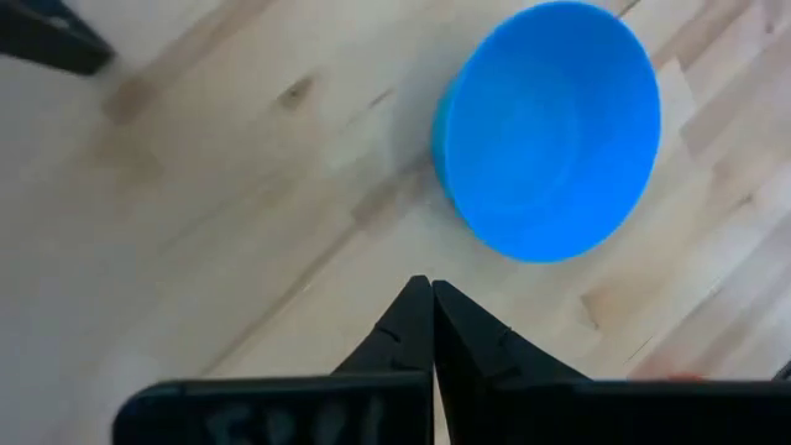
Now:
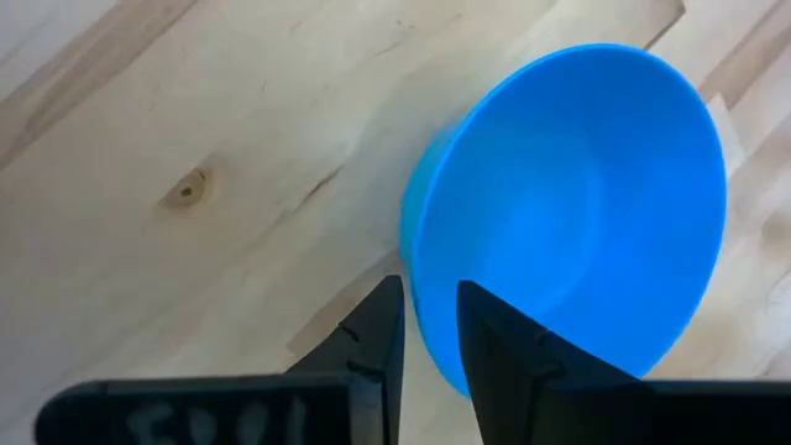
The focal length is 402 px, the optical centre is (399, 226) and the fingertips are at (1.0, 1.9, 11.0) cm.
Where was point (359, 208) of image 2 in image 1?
[403, 118]
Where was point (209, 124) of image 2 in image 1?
[312, 49]
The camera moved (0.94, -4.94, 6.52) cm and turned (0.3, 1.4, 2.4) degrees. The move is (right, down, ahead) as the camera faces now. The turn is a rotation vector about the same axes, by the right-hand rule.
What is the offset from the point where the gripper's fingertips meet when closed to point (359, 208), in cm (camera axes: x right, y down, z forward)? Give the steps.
In image 1: (403, 118)
Lens distortion: small
With the camera's turn undone = (403, 118) rotated by (-0.3, -1.4, -2.4) degrees = (389, 120)
Disparity in y = 120 - 208 = -88 px
Pixels from centre = 120 - 226 = -106 px
Depth = (focal length * move down - pixels from centre * move ahead) / disparity = (402 * (-4.94) - (-106) * 6.52) / (-88) = (-1985.88 - (-691.12)) / (-88) = -1294.76 / (-88) = 14.7 cm
Right of the camera = (x - centre x) * depth / focal length = (359 - 399) * 14.7 / 402 = -1.5 cm
Down from the camera = (y - centre y) * depth / focal length = (208 - 226) * 14.7 / 402 = -0.7 cm
From the fingertips = (right, down, depth) - fingertips = (-1.5, -0.7, 14.7) - (1.0, 1.9, 11.0) = (-2.5, -2.6, 3.7) cm
Would the fingertips close on that exact spot? no
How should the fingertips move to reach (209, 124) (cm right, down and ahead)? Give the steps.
In image 1: (312, 49)
Lens distortion: small
With the camera's turn undone = (312, 49) rotated by (-0.3, -1.4, -2.4) degrees = (295, 54)
Disparity in x = 295 - 209 = 86 px
Pixels from centre = 295 - 399 = -104 px
Depth = (focal length * move right - pixels from centre * move ahead) / disparity = (402 * 0.94 - (-104) * 6.52) / 86 = (377.88 - (-678.08)) / 86 = 1055.96 / 86 = 12.3 cm
Right of the camera = (x - centre x) * depth / focal length = (209 - 399) * 12.3 / 402 = -5.8 cm
Down from the camera = (y - centre y) * depth / focal length = (124 - 226) * 12.3 / 402 = -3.1 cm
From the fingertips = (right, down, depth) - fingertips = (-5.8, -3.1, 12.3) - (1.0, 1.9, 11.0) = (-6.8, -5.0, 1.3) cm
Would the fingertips close on that exact spot? no
